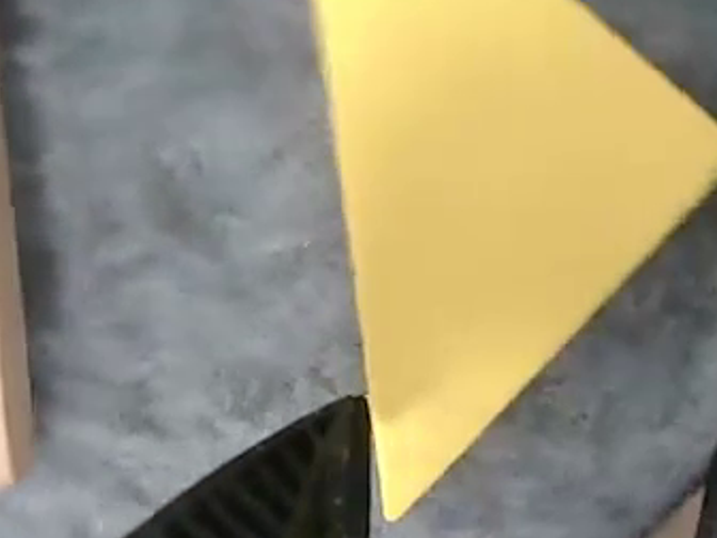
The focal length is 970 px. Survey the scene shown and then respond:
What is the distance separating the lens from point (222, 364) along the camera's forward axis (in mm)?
143

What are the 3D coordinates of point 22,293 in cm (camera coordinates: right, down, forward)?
(-4.8, 0.3, 14.1)

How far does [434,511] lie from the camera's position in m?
0.148

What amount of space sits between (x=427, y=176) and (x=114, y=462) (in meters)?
0.068

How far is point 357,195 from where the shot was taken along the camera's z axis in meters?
0.123

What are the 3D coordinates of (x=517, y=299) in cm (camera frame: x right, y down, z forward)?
(2.1, 0.4, 12.4)

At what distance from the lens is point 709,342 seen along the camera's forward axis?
5.26 inches

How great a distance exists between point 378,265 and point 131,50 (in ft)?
0.140

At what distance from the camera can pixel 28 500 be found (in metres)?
0.154

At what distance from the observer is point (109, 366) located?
0.144 metres

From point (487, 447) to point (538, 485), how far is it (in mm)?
10

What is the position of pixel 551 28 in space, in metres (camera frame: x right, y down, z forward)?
(0.023, -0.029, 0.115)

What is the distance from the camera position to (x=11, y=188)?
13.6 cm

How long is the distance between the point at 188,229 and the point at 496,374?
0.153ft

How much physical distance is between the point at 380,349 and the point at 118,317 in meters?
0.040

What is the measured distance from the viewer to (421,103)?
11.9 cm

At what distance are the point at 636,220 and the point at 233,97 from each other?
0.054m

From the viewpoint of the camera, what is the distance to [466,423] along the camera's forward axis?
0.130m
